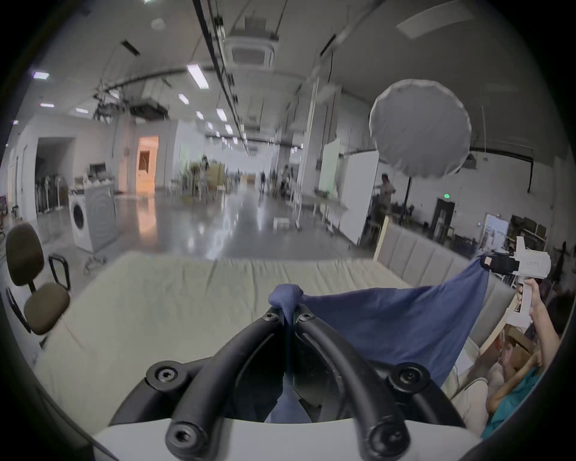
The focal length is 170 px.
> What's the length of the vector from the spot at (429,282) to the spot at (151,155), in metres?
8.50 metres.
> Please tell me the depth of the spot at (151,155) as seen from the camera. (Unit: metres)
5.07 metres.
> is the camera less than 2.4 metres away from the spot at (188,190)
No.
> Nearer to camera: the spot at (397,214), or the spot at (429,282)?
The spot at (429,282).
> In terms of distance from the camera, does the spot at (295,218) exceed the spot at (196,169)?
No.
